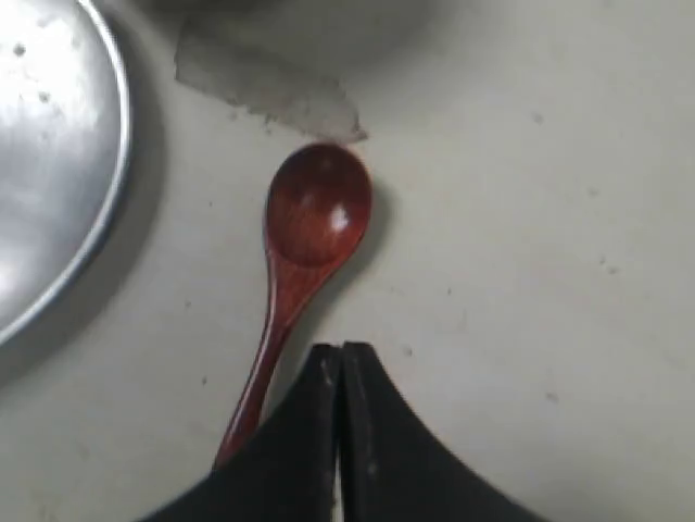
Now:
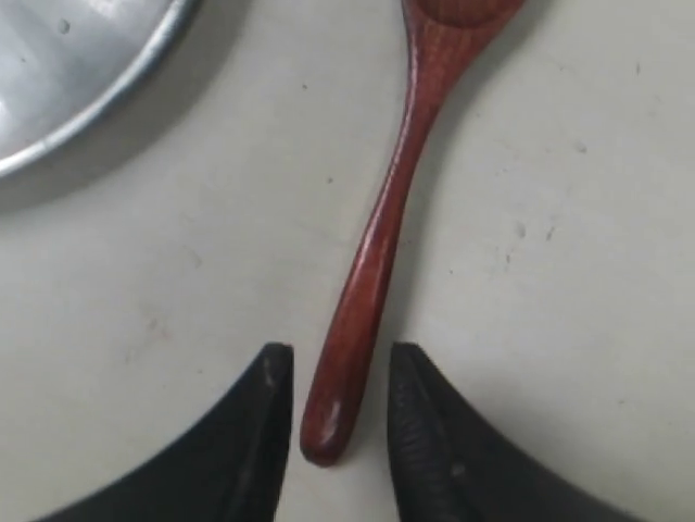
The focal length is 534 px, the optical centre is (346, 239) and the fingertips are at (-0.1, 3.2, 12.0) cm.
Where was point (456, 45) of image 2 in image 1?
[305, 278]
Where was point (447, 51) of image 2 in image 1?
[299, 282]
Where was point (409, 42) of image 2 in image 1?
[270, 275]
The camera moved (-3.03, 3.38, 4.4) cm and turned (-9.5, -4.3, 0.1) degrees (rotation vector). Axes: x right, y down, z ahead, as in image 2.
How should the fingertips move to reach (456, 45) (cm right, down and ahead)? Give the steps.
In image 1: (305, 278)
Lens distortion: small
Without the rotation = (305, 278) rotated by (9.5, 4.3, -0.1) degrees = (345, 189)
Disparity in y = 189 - 45 = 144 px
Pixels from centre = 189 - 239 = -50 px
Depth = (focal length · move down - pixels from centre · move ahead) / disparity = (534 · 3.38 - (-50) · 4.4) / 144 = (1804.92 - (-220)) / 144 = 2024.92 / 144 = 14.1 cm
Right of the camera = (x - centre x) · depth / focal length = (456 - 346) · 14.1 / 534 = 2.9 cm
Down from the camera = (y - centre y) · depth / focal length = (45 - 239) · 14.1 / 534 = -5.1 cm
From the fingertips = (right, down, depth) - fingertips = (2.9, -5.1, 14.1) - (-0.1, 3.2, 12.0) = (3.0, -8.3, 2.1) cm
Would closing now pinch that exact spot? no
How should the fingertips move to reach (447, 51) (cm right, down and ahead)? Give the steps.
In image 1: (299, 282)
Lens distortion: small
Without the rotation = (299, 282) rotated by (9.5, 4.3, -0.1) degrees = (339, 193)
Disparity in y = 193 - 51 = 142 px
Pixels from centre = 193 - 239 = -46 px
Depth = (focal length · move down - pixels from centre · move ahead) / disparity = (534 · 3.38 - (-46) · 4.4) / 142 = (1804.92 - (-202.4)) / 142 = 2007.32 / 142 = 14.1 cm
Right of the camera = (x - centre x) · depth / focal length = (447 - 346) · 14.1 / 534 = 2.7 cm
Down from the camera = (y - centre y) · depth / focal length = (51 - 239) · 14.1 / 534 = -5.0 cm
From the fingertips = (right, down, depth) - fingertips = (2.7, -5.0, 14.1) - (-0.1, 3.2, 12.0) = (2.8, -8.2, 2.1) cm
Would closing now pinch that exact spot? no
